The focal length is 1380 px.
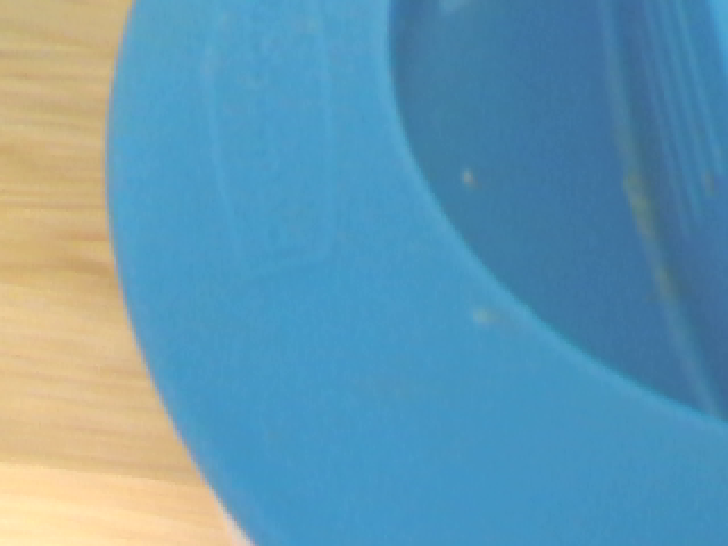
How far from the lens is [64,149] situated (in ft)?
1.475

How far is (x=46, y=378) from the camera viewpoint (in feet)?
1.431

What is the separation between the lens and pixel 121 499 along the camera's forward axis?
1.368 feet

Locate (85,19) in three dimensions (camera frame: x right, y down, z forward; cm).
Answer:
(-8.9, -8.2, 46.2)

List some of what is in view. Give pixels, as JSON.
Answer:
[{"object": "blue lid", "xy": [726, 246]}]

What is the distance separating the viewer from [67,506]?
0.417 metres

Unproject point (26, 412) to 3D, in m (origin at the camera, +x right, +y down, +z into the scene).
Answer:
(-0.102, 0.043, 0.433)

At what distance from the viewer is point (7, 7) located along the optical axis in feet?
1.525

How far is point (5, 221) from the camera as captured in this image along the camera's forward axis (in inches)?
17.47

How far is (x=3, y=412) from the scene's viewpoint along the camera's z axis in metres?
0.433

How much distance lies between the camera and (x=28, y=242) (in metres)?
0.441
